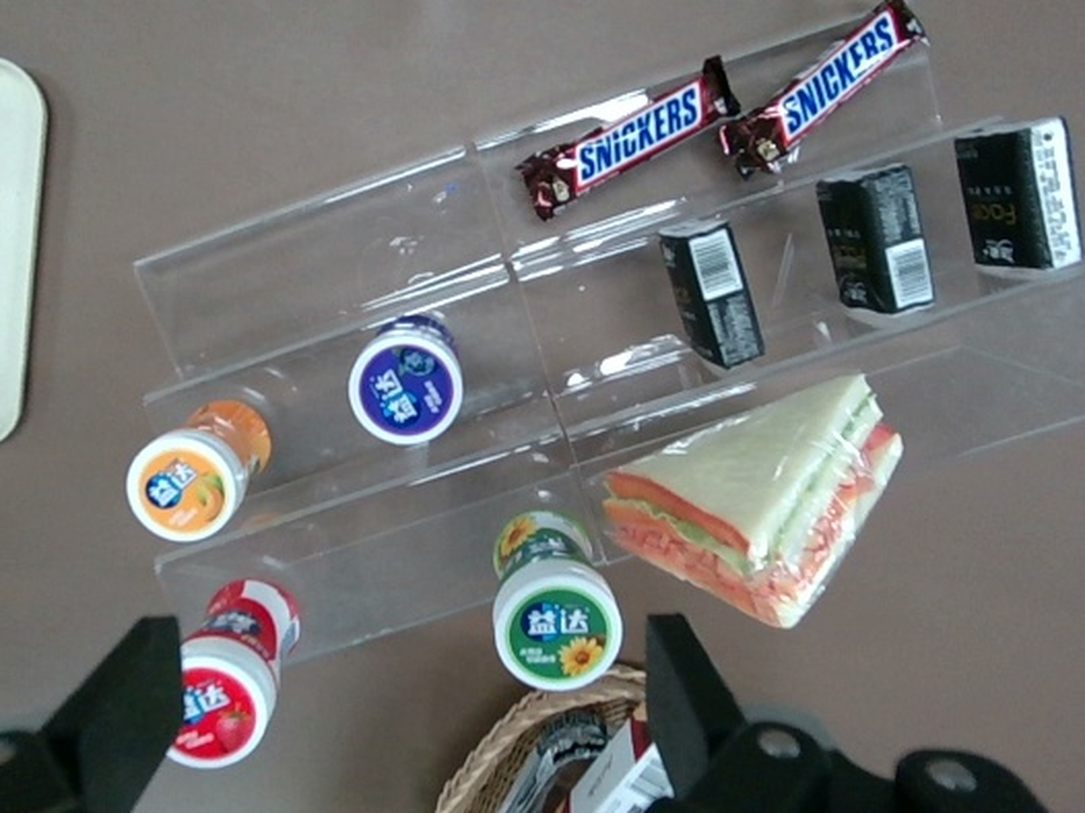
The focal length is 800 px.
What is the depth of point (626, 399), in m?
0.555
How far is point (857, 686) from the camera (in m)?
0.595
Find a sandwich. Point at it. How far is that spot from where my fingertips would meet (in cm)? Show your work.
Where the fingertips would meet: pixel (421, 623), depth ~ 15.5 cm
Sandwich: pixel (747, 508), depth ~ 32.2 cm
Forward = object depth - fingertip depth = 32.2 - 15.5 = 16.7 cm
Right of the fingertips ~ 12.2 cm
Down from the fingertips ~ 1.1 cm
Total distance = sqrt(forward**2 + right**2 + down**2) = sqrt(16.7**2 + 12.2**2 + 1.1**2) = 20.7 cm
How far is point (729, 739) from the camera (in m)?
0.098
